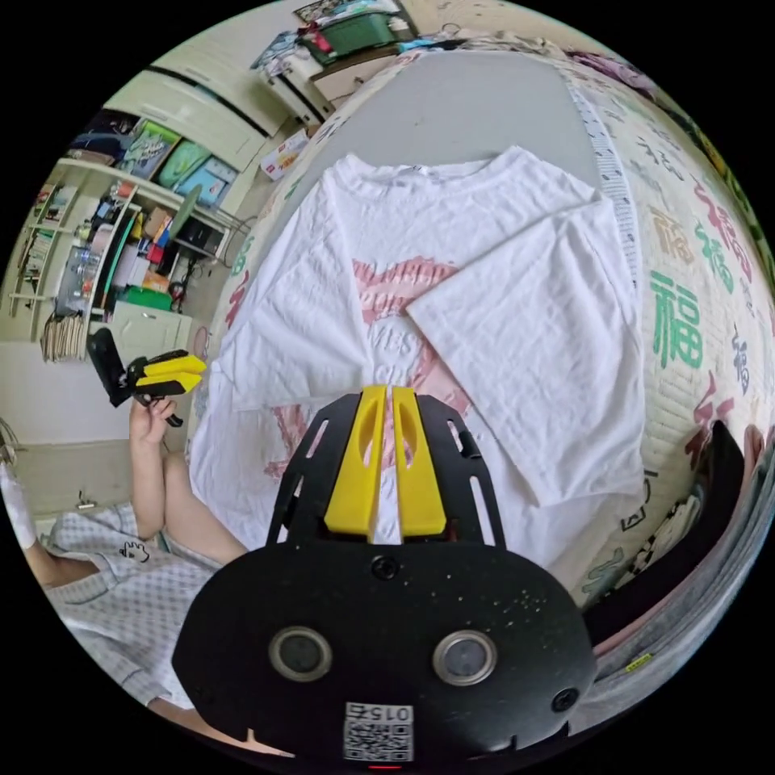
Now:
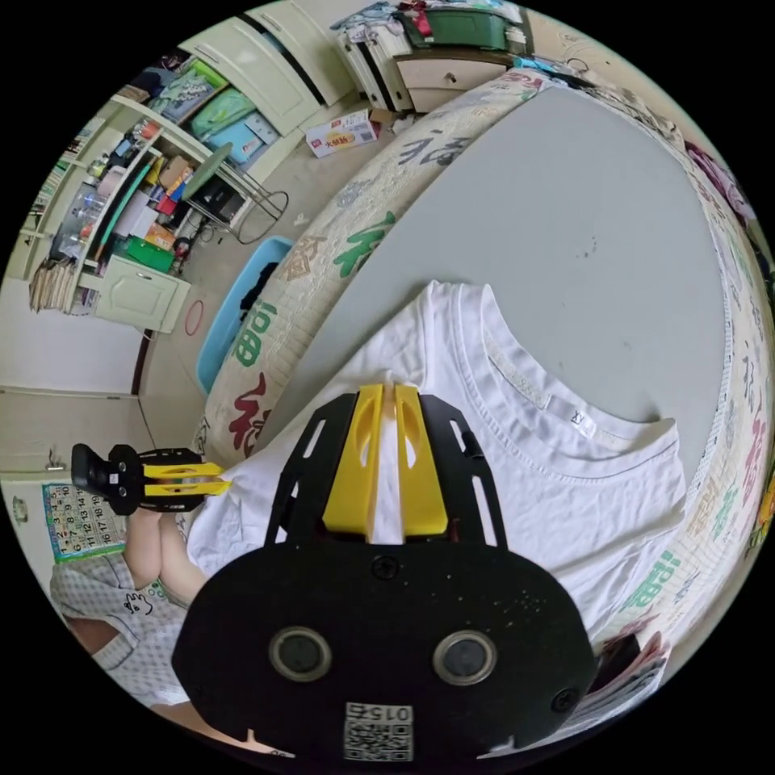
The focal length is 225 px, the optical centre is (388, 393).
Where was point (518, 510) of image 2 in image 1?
[403, 227]
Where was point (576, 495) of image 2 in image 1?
[445, 203]
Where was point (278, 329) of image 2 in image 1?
[254, 245]
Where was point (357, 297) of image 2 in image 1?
[292, 198]
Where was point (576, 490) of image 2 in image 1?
[444, 201]
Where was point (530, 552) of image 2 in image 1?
[433, 250]
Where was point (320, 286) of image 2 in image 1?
[276, 213]
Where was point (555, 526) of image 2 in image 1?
[442, 226]
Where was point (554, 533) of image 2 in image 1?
[445, 230]
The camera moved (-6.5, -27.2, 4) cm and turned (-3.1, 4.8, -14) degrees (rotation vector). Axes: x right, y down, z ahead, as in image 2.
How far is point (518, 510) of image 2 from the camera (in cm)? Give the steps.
Same point in image 1: (403, 227)
Lens distortion: too large to triangulate
Depth by eye ≈ 15.2 cm
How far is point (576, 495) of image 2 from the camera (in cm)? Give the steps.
Same point in image 1: (445, 203)
Lens distortion: too large to triangulate
Depth by eye ≈ 13.7 cm
